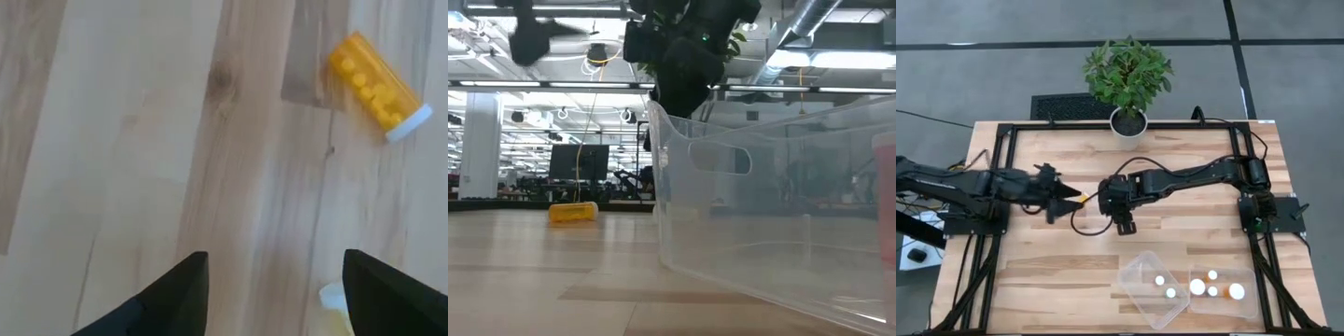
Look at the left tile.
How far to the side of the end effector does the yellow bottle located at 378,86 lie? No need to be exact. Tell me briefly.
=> Something like 7 centimetres right.
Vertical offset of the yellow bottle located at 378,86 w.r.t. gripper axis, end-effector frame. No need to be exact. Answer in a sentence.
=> Shift 5 centimetres up to line up.
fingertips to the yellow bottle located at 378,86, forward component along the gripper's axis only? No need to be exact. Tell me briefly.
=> Looks like 12 centimetres.
